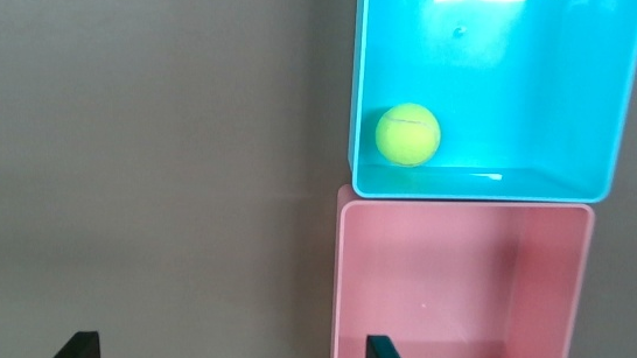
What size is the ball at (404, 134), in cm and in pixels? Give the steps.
Actual size ≈ 6.6 cm
Endpoints: (375, 134), (440, 134)
Apparent size = 440 − 375 = 65 px
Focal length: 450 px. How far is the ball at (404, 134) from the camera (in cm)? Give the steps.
Depth = focal length × actual size ÷ apparent size = 450 × 6.6 ÷ 65 = 45.7 cm
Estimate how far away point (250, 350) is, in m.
0.59
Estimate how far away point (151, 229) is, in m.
0.55
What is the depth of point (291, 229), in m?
0.55
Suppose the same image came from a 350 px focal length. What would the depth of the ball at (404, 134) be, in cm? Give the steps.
Depth = focal length × actual size ÷ apparent size = 350 × 6.6 ÷ 65 = 35.5 cm
